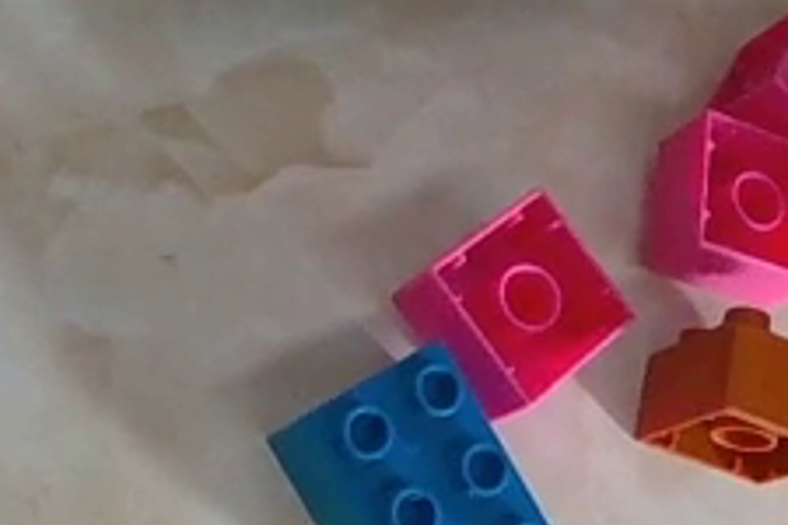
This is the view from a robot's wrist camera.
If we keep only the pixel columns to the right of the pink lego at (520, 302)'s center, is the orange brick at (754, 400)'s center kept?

yes

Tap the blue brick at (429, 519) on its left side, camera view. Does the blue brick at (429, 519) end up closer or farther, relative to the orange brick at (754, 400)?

closer

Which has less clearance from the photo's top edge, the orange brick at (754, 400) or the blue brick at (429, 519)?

the orange brick

